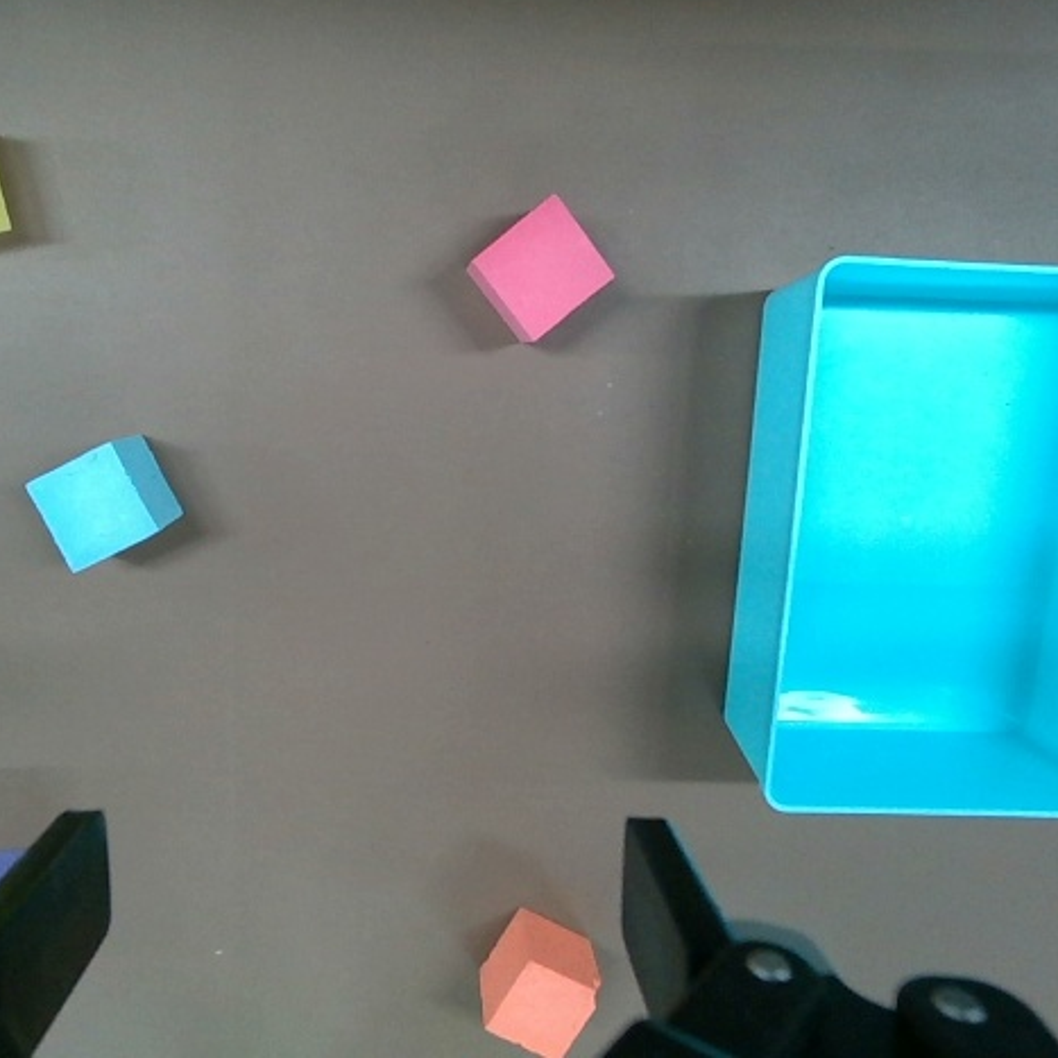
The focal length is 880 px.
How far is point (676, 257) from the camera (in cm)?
55.7
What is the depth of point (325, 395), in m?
0.569
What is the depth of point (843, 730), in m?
0.608
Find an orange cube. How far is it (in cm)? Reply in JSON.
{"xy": [540, 973], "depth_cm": 58.0}
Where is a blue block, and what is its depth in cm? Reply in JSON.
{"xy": [105, 501], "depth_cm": 52.2}
